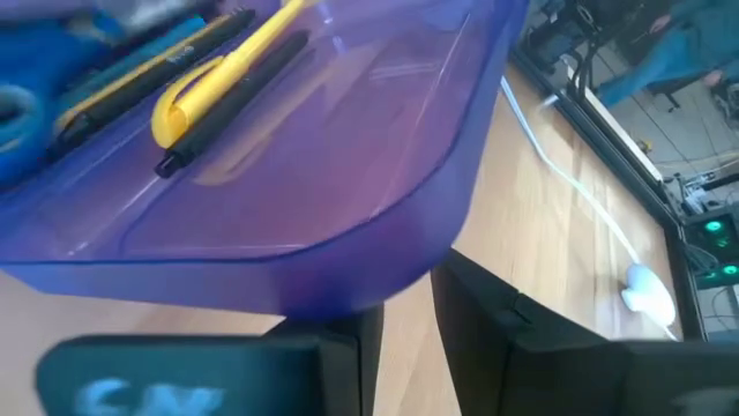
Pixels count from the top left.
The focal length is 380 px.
Query: my fingertips and the yellow pen seen at (219, 75), less than 8 cm apart? True or false?
Result: false
